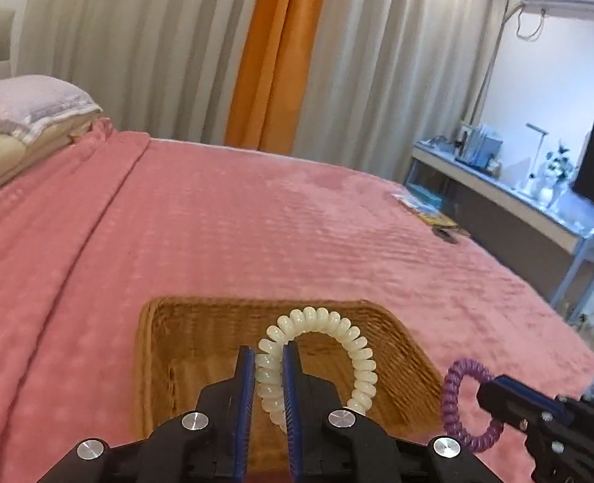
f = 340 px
Query: camera to the spot at pixel [422, 280] distance pls
(Unit: mm) Leave out the unit.
Result: 648
Query: Straight-line distance, the spot at pixel [219, 23] to the spot at pixel [434, 347], in mm? Leave out the unit.
Result: 1877
Query: From the camera, how far is the spot at pixel [219, 23], in mm? Leave out the unit.
Result: 1573
Query: Compute the depth of the spot at pixel [434, 347] in camera coordinates. (Unit: mm) Leave out the unit.
Result: 453
Query: For the spot at pixel [84, 208] and the spot at pixel [236, 286], whose distance to the camera is larger?
Result: spot at pixel [84, 208]
Query: Quick one: depth of the spot at pixel [421, 21], in mm? Leave out the unit.
Result: 1838
Query: Quick one: depth of the spot at pixel [43, 381], in mm? Leave out the unit.
Result: 233
